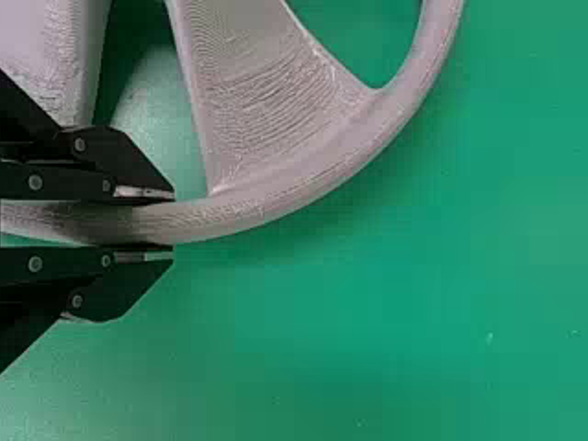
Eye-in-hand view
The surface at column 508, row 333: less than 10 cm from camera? no
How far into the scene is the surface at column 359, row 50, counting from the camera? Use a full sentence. Relative to the camera, the surface at column 359, row 50 sits at a depth of 24 cm.
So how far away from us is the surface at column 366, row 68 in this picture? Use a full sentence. Measured from the camera, the surface at column 366, row 68 is 24 cm away.
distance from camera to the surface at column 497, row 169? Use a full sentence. The depth of the surface at column 497, row 169 is 24 cm.
